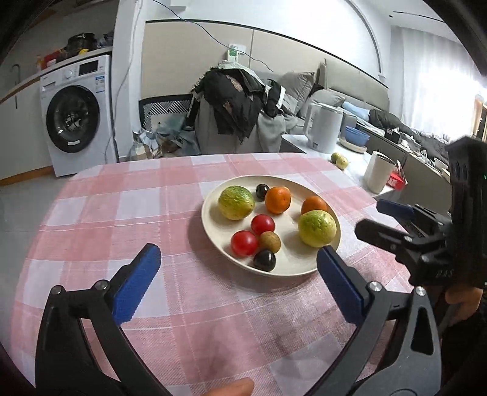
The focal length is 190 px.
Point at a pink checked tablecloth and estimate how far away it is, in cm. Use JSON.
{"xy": [152, 213], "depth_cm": 27.5}
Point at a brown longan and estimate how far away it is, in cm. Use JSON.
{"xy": [269, 241], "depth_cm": 21.7}
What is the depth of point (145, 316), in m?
0.146
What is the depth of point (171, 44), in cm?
128.8
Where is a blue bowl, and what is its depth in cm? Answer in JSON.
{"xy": [356, 136], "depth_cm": 92.9}
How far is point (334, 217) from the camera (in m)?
0.264
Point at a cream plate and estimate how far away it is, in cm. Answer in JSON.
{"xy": [292, 265], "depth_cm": 21.5}
